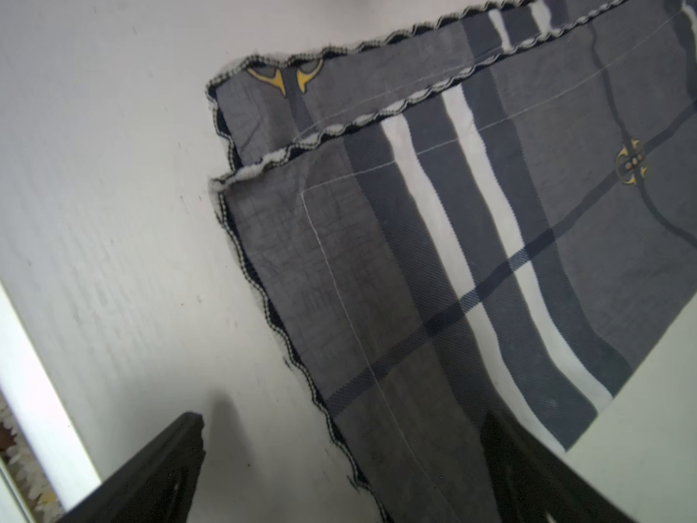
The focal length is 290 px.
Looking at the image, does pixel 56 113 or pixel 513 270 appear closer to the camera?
pixel 56 113

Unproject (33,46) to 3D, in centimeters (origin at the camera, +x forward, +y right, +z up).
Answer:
(9.2, -10.4, 6.6)

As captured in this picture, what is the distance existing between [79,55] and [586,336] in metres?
0.274

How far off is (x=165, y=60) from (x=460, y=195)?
0.137m

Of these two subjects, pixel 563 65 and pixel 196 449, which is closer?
pixel 196 449

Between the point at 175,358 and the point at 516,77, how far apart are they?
0.215m

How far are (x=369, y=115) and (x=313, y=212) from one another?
0.162 feet

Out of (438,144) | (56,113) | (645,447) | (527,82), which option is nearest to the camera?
(56,113)

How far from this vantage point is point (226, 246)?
0.366ft

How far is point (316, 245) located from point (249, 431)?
0.073 meters

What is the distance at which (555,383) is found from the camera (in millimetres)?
173

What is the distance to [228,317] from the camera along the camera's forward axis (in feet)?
0.368

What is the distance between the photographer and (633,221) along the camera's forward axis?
205 mm

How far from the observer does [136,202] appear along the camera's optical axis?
0.334 feet

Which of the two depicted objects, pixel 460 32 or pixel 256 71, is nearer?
pixel 256 71

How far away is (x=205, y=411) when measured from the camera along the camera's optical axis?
0.108 metres

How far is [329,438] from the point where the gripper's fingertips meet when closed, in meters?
0.035

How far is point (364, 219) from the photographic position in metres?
0.130

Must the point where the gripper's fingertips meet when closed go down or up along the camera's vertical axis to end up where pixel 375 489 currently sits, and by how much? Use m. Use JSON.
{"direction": "down", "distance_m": 0.043}

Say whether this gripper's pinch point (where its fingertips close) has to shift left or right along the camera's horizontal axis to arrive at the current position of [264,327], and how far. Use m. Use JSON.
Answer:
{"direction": "left", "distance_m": 0.031}

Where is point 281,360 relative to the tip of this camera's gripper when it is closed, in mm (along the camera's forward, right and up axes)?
(24, -25, 12)

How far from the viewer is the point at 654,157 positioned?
0.221m

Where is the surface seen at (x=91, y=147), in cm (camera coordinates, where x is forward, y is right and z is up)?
(9.8, -8.9, 3.6)

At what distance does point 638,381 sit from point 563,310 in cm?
9.3

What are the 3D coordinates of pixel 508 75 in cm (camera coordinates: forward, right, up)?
(16.7, 8.9, 9.7)

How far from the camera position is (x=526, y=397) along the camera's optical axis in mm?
165

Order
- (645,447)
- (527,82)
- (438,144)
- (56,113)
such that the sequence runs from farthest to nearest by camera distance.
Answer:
(645,447)
(527,82)
(438,144)
(56,113)
